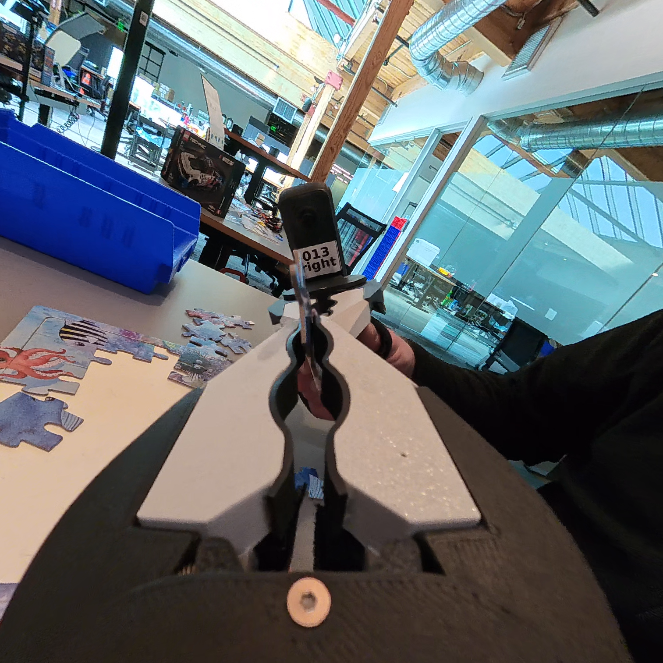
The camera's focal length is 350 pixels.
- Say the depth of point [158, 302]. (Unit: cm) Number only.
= 44.9
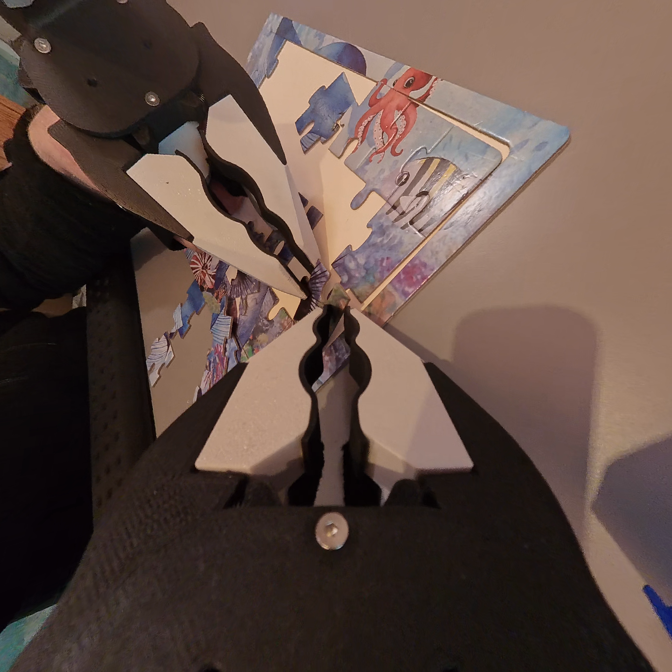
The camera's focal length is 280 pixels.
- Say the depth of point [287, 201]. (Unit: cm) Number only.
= 15.3
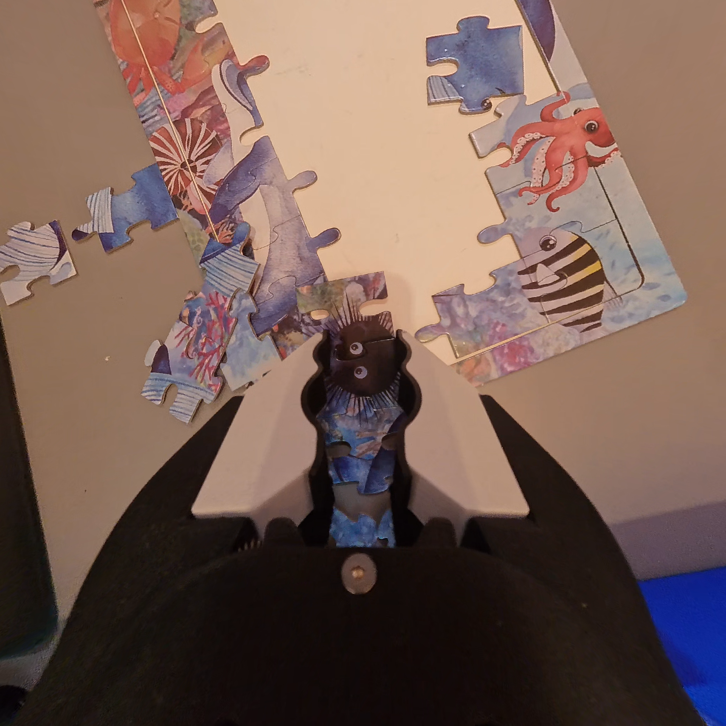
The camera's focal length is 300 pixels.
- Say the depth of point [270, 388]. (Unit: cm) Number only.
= 9.5
